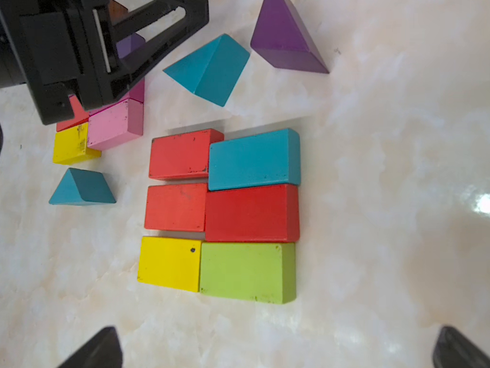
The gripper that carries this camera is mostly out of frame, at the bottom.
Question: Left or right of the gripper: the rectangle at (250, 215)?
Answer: left

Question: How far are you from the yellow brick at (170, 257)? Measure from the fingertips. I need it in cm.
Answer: 14 cm

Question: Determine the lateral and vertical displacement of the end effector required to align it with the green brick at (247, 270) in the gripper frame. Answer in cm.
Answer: 2 cm left / 5 cm down

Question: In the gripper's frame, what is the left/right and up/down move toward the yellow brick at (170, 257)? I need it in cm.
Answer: 7 cm left / 6 cm down

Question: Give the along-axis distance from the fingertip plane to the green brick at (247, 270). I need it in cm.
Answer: 8 cm

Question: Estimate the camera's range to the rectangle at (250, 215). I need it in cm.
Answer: 19 cm

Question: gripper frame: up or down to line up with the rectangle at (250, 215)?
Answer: down

